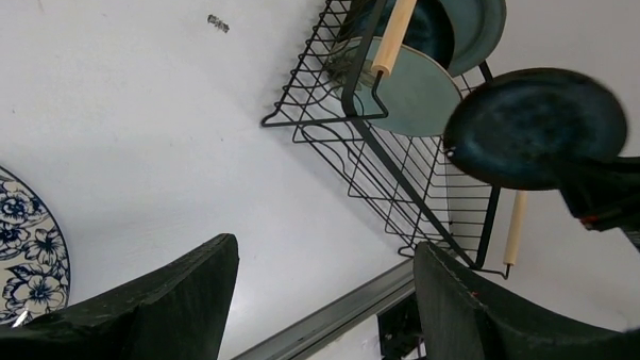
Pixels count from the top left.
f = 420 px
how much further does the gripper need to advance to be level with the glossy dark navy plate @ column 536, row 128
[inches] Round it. Roughly 11 inches.
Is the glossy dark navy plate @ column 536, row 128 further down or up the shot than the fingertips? Up.
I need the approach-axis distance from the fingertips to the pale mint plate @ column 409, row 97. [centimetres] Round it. Roughly 37 centimetres.
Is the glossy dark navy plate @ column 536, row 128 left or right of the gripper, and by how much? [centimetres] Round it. Right by 23 centimetres.
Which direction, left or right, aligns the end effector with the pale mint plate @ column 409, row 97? Right.
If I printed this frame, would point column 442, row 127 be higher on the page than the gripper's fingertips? Yes.
